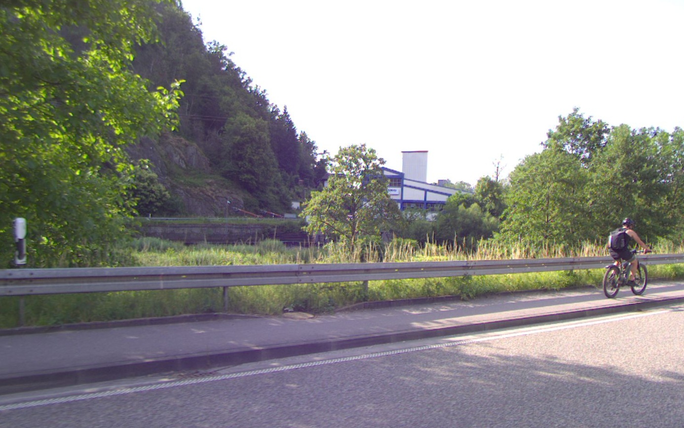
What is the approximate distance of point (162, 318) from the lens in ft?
21.4

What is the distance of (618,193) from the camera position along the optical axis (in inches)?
1509

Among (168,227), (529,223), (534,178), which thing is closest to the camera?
(529,223)

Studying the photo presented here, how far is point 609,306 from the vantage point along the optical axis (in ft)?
34.1

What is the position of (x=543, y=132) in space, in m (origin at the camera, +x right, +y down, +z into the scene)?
(18.15, -7.01, 44.74)

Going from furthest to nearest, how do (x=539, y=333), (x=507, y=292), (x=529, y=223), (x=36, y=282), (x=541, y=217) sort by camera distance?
(x=541, y=217)
(x=529, y=223)
(x=507, y=292)
(x=539, y=333)
(x=36, y=282)

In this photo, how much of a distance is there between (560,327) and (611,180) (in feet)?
116

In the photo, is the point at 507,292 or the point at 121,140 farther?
the point at 507,292

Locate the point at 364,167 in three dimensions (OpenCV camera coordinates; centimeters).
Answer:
(135, -275, 3032)

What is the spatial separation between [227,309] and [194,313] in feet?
1.71

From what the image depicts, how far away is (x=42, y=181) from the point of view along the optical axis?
295 inches

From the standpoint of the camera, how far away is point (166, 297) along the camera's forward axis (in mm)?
7024

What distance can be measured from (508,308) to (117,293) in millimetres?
6552

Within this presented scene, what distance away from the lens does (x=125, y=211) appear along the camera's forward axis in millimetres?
9289

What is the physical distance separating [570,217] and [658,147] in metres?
12.1

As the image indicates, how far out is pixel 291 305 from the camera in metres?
8.18

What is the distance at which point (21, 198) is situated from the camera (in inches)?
291

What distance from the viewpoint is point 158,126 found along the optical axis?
1094 centimetres

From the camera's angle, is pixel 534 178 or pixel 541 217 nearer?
pixel 541 217

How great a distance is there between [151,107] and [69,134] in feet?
6.15

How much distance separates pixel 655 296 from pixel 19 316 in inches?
502

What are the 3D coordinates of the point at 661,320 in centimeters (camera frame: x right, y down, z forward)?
(573, 185, 884)

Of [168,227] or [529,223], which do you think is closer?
[529,223]
